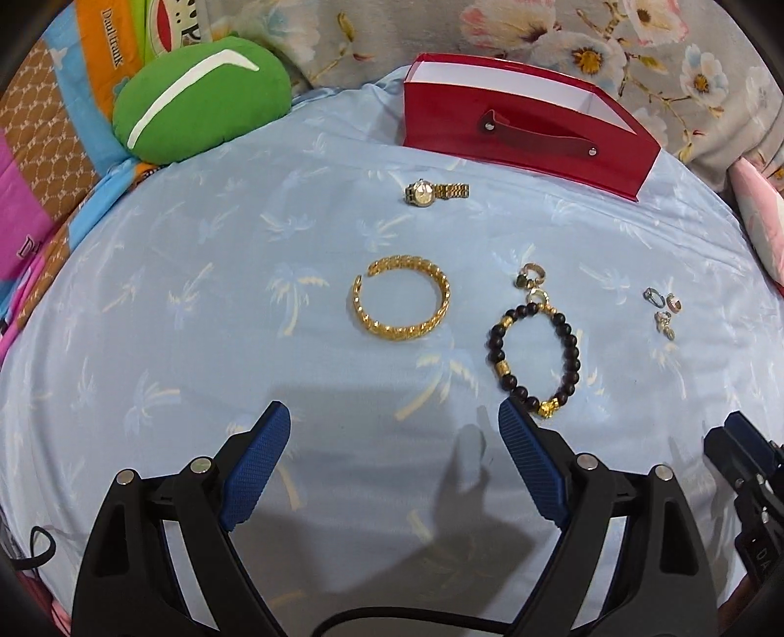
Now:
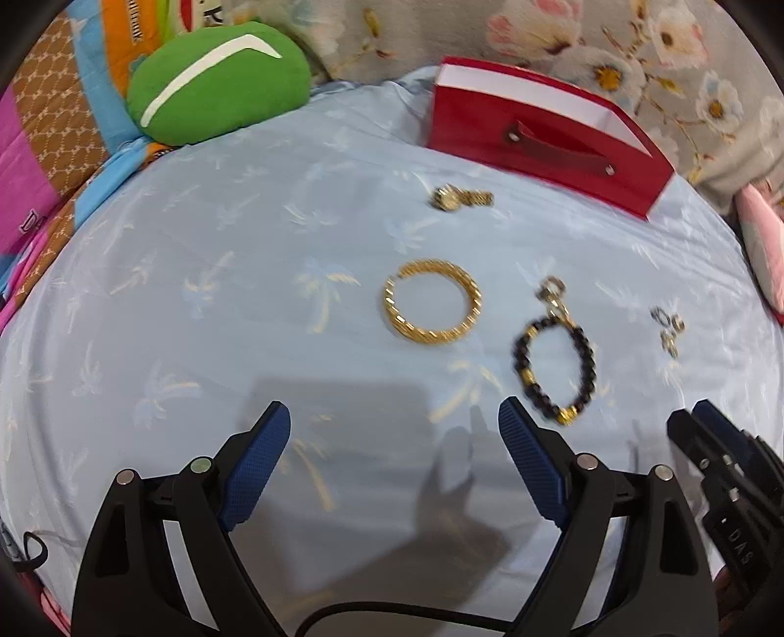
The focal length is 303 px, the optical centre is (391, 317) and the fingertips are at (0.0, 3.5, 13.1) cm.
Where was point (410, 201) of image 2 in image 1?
[384, 199]
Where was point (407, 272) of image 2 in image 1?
[376, 269]
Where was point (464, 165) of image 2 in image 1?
[440, 160]
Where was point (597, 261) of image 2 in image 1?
[581, 245]
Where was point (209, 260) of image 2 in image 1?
[192, 273]
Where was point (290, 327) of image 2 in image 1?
[264, 332]
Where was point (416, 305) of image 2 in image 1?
[384, 302]
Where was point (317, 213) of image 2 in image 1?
[292, 219]
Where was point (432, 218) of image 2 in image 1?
[405, 214]
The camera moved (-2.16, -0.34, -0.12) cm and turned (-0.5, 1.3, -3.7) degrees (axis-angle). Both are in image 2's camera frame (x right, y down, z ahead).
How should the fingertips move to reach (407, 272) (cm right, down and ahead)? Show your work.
In image 1: (376, 269)
Lens distortion: small
Without the rotation = (376, 269) rotated by (0.5, -1.3, 3.7) degrees = (372, 265)
Parallax in x = 372 - 407 = -35 px
Pixels from centre = 372 - 391 = -19 px
Depth = (focal length * move right - pixels from centre * move ahead) / parallax = (303 * (-2.16) - (-19) * (-0.12)) / (-35) = (-654.48 - 2.28) / (-35) = -656.76 / (-35) = 18.8 cm
Right of the camera = (x - centre x) * depth / focal length = (407 - 391) * 18.8 / 303 = 1.0 cm
Down from the camera = (y - centre y) * depth / focal length = (272 - 317) * 18.8 / 303 = -2.8 cm
From the fingertips = (right, down, depth) - fingertips = (1.0, -2.8, 18.8) - (0.0, 3.5, 13.1) = (1.0, -6.3, 5.7) cm
Between the fingers? no
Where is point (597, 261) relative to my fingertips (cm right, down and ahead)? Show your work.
In image 1: (581, 245)
Lens distortion: too large to triangulate
Depth ~ 22.2 cm
Right of the camera ~ 18.3 cm
Down from the camera ~ -5.0 cm
From the fingertips = (right, down, depth) - fingertips = (18.3, -5.0, 22.2) - (0.0, 3.5, 13.1) = (18.3, -8.5, 9.1) cm
Between the fingers? no
